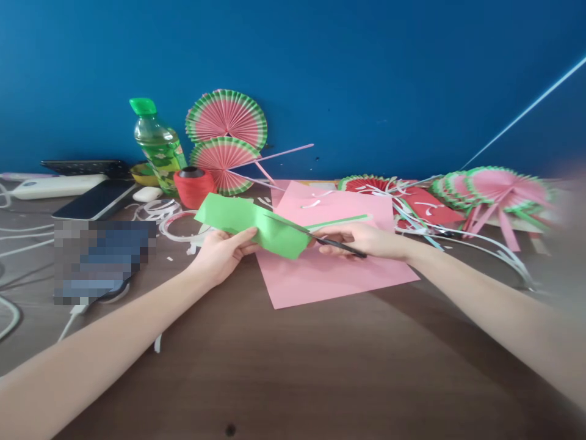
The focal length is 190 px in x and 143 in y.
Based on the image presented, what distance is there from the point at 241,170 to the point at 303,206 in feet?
0.61

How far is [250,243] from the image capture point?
0.876 feet

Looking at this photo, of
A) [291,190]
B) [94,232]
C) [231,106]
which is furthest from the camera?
[291,190]

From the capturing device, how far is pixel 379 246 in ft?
0.81

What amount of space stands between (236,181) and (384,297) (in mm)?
352

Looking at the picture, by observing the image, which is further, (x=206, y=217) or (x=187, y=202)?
(x=187, y=202)

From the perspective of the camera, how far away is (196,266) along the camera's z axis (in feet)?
0.70

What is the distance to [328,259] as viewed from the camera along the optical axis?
0.30m

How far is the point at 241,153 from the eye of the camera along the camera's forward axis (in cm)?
36.2

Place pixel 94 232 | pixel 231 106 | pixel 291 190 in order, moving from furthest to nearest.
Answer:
pixel 291 190 > pixel 231 106 > pixel 94 232

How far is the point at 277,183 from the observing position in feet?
1.43

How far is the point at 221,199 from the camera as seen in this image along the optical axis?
0.25 m

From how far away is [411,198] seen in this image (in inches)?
17.46

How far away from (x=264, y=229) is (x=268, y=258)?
0.229 feet

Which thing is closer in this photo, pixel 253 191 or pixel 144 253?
pixel 144 253

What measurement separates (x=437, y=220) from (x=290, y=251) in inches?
12.00

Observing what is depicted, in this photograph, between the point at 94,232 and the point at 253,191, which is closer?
the point at 94,232

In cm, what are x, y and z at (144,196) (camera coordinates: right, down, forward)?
(-29.3, -6.3, 34.5)

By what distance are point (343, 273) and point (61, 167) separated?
595mm

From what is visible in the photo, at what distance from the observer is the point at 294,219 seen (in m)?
0.36

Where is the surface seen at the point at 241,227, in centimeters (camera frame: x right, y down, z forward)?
(-7.1, 1.3, 26.0)

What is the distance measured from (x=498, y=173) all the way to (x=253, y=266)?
53.9 cm

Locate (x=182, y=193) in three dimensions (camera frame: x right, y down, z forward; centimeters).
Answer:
(-19.7, -6.3, 32.3)
